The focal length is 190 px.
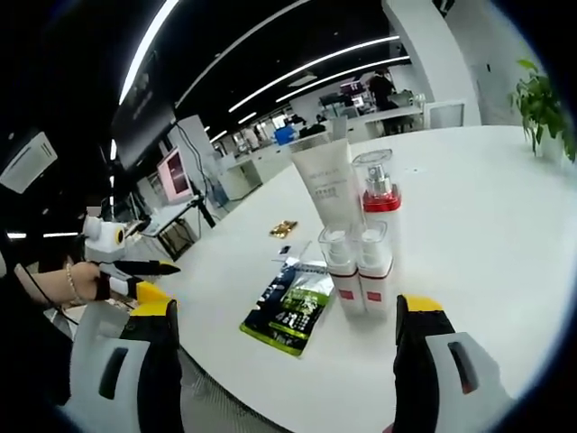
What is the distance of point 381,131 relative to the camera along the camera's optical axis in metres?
2.460

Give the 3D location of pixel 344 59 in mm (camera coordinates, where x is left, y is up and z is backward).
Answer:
(-1432, 3855, -3295)

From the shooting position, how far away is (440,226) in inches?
9.62

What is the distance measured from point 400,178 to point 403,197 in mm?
112

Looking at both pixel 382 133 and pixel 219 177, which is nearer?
pixel 382 133

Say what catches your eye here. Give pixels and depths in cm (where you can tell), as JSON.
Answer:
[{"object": "tall white tube", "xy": [325, 188], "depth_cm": 18.7}, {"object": "clear-capped pump bottle", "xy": [377, 199]}]

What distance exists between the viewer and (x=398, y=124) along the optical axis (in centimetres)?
231.8

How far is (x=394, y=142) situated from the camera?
30.02 inches

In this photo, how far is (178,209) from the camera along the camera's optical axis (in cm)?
73.1

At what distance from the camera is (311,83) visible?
4.180 metres

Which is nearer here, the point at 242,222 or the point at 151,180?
the point at 242,222

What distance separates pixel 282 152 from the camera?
272.1 cm

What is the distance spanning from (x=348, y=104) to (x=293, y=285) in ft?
16.135

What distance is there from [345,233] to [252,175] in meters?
3.738

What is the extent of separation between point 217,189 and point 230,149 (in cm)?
176.6

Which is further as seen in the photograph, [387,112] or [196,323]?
[387,112]

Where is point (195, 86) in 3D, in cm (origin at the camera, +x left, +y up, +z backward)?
(182.8, 264.4, -285.8)

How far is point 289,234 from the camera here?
0.442 m
